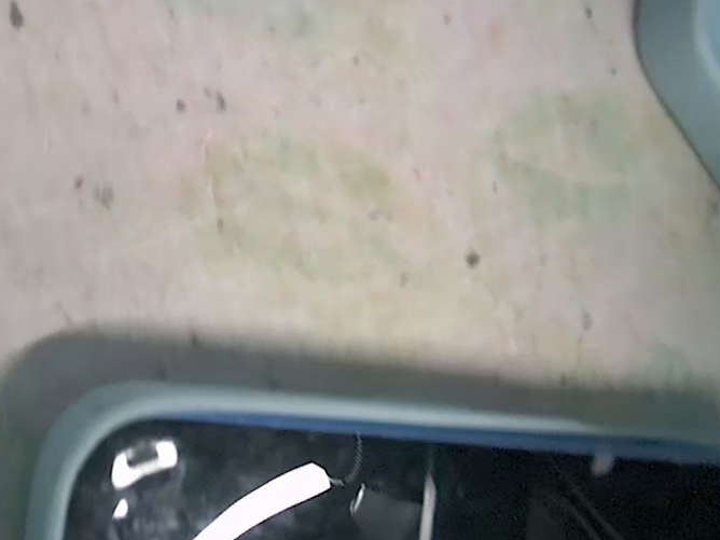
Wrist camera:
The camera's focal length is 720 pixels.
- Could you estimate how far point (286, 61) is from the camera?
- 4.4 inches.
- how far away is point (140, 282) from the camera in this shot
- 3.7 inches.
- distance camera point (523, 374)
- 5.6 inches.
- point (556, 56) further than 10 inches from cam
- No.
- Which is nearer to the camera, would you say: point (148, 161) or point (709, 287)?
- Point (148, 161).
